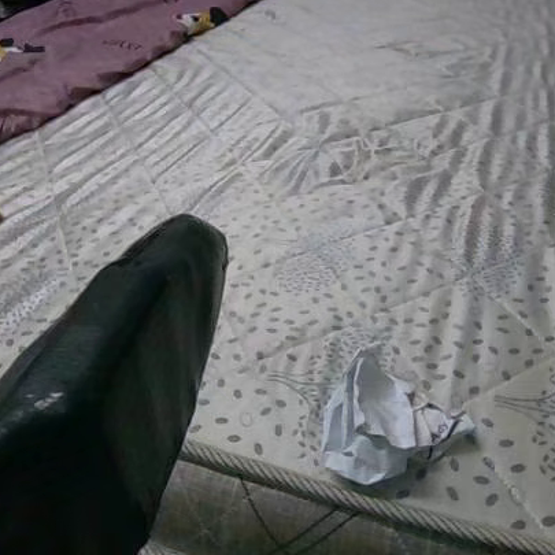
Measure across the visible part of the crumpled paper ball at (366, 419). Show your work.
Real size ≈ 7.0 cm
Opposite edges: (330, 394), (426, 462)
Apparent size = √((426 - 330)² + (462 - 394)²) = 118 px
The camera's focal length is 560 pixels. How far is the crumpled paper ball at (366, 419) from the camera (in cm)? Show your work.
Distance from the camera = focal length × real size / apparent size = 560 × 7.0 / 118 = 33.2 cm
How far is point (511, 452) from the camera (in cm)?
33.2
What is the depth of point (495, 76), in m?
0.83
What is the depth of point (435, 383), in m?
0.38
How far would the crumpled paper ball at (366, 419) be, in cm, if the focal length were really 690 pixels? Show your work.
Distance from the camera = focal length × real size / apparent size = 690 × 7.0 / 118 = 40.9 cm
